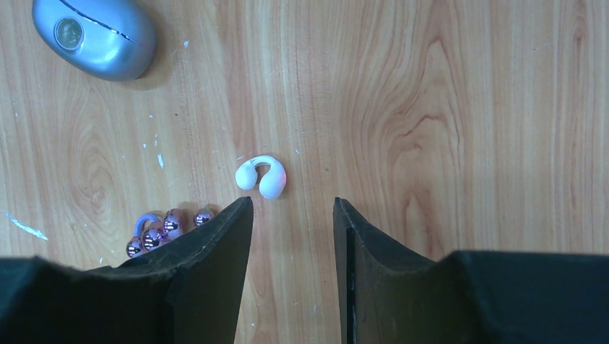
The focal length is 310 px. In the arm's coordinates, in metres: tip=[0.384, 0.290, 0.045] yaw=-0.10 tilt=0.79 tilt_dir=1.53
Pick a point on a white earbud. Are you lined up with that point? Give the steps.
White earbud: at (261, 176)
Spot straight below the gripper: (294, 196)
Gap right in the image ≈ -0.019 m
Gap up in the image ≈ 0.012 m
Image right, in the arm's axes = (cos(yaw), sin(yaw)) = (cos(-0.10), sin(-0.10)) = (0.995, -0.100)
Image up, in the arm's axes = (-sin(yaw), cos(yaw)) = (0.100, 0.995)
Move = gap right × image right + gap up × image up = -0.019 × (0.995, -0.100) + 0.012 × (0.100, 0.995) = (-0.018, 0.014) m
Target = tip + move = (0.384, 0.290) + (-0.018, 0.014) = (0.366, 0.304) m
Length of the move = √((-0.018)² + 0.014²) = 0.023 m
Lined up (within 0.02 m)? 0.023 ≥ 0.02, so no
